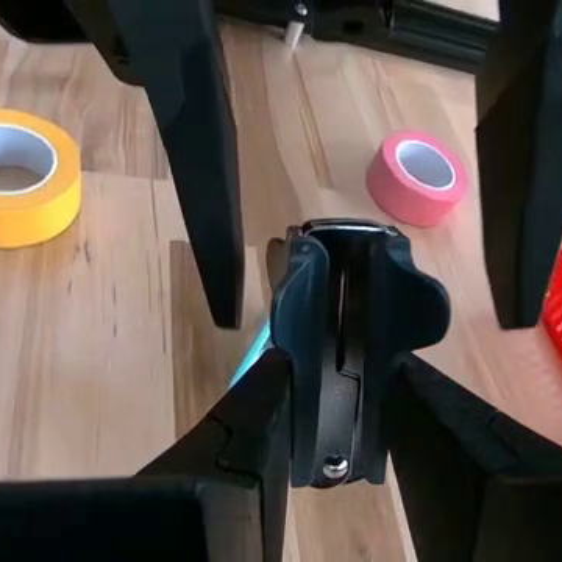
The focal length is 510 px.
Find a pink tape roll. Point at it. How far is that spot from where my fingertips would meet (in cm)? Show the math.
Where the fingertips would meet: pixel (343, 367), depth ≈ 10.9 cm
Pink tape roll: pixel (416, 174), depth ≈ 32.4 cm
Forward = object depth − fingertip depth = 32.4 − 10.9 = 21.5 cm
Right of the fingertips ≈ 6.7 cm
Down from the fingertips ≈ -8.7 cm
Distance = √(forward² + right² + down²) = √(21.5² + 6.7² + (-8.7)²) = 24.1 cm
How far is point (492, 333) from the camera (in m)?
0.287
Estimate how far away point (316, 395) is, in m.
0.098
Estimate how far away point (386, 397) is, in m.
0.094
